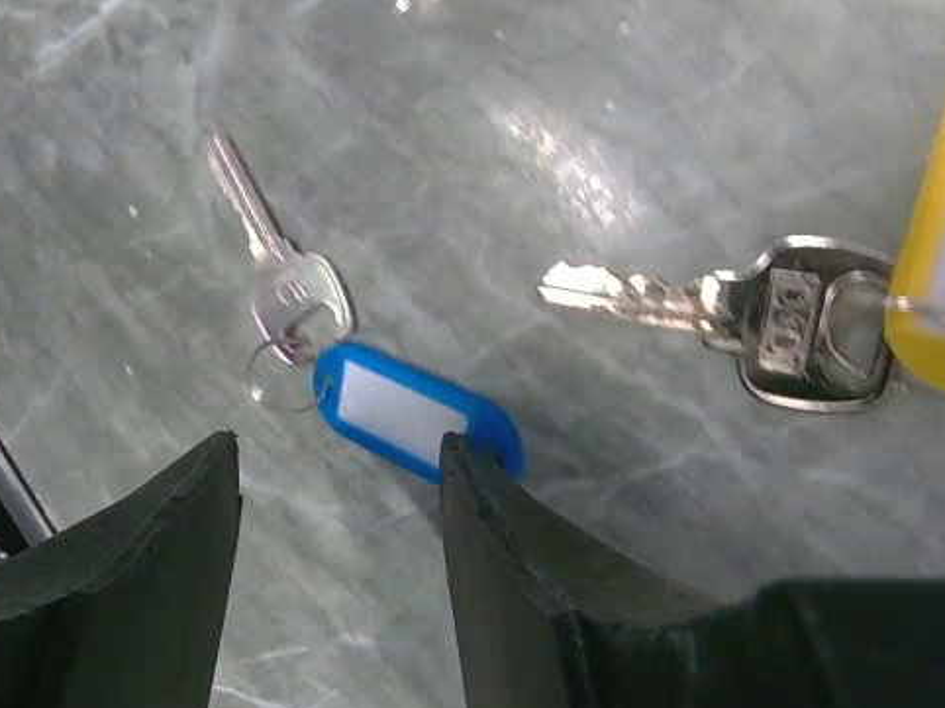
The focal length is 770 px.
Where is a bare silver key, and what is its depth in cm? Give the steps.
Location: (298, 285)
Edge pixels: (211, 171), (327, 344)
Span in the image = √((327 - 211)² + (344 - 171)²) = 208 px
True span ≈ 4.7 cm
Depth = focal length · true span / span in the image = 770 · 4.7 / 208 = 17.4 cm
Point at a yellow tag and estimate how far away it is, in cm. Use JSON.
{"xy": [934, 271], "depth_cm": 9.8}
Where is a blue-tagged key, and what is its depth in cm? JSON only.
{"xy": [377, 399], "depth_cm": 16.1}
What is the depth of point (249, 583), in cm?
20.5
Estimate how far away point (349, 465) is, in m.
0.173
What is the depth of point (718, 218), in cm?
11.6
